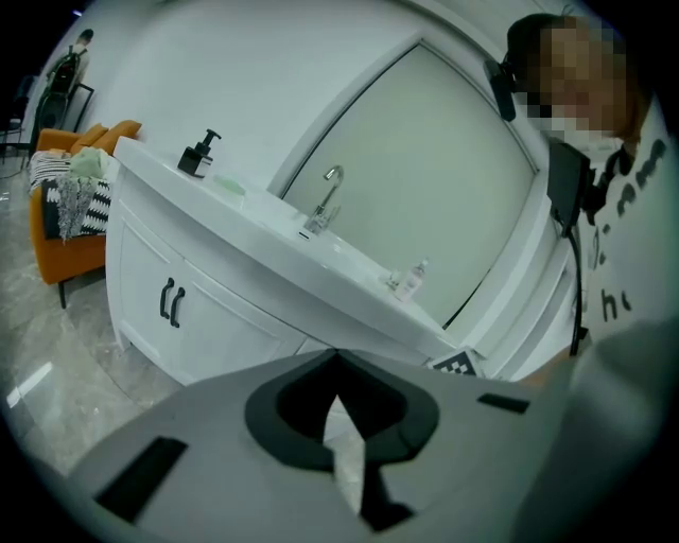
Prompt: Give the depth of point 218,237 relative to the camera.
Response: The camera is separated from point 218,237 by 231 millimetres.

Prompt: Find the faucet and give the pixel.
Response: 329,195

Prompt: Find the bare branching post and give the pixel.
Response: I can't see the bare branching post here.

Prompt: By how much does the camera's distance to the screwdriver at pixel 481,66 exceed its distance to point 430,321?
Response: I can't tell, because I don't see any screwdriver.

